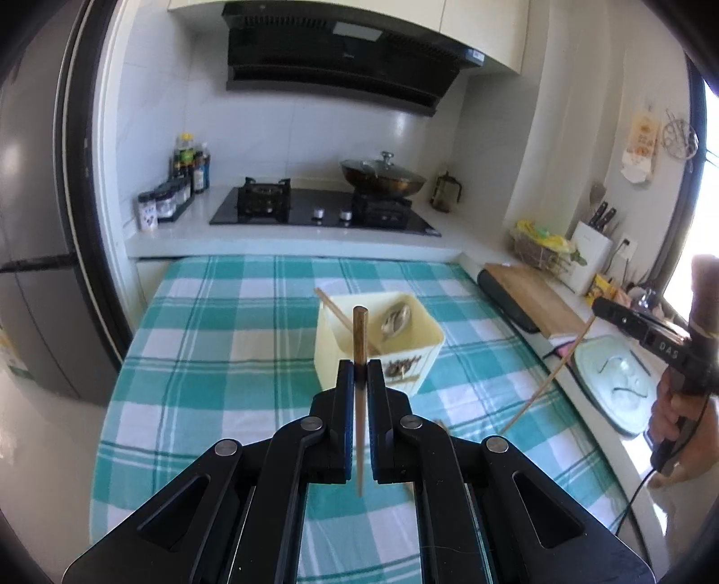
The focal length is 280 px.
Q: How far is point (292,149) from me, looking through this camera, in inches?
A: 41.4 inches
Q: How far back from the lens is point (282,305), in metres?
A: 0.564 metres
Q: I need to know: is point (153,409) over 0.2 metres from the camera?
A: yes
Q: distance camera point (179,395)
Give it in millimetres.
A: 342 millimetres
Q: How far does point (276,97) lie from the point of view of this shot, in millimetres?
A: 893 millimetres
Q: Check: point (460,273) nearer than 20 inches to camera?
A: no
